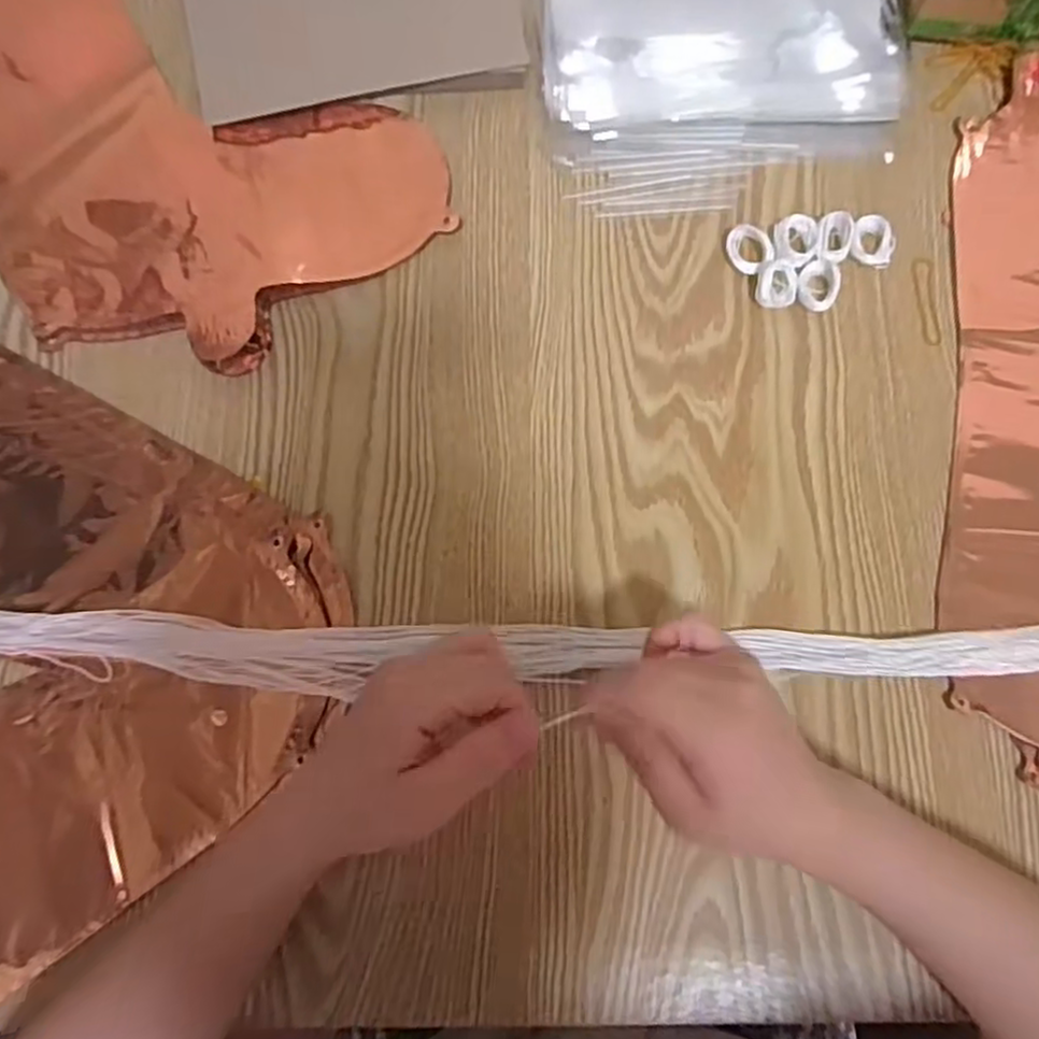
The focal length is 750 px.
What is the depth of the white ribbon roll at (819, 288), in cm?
41.6
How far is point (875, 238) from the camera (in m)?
0.42
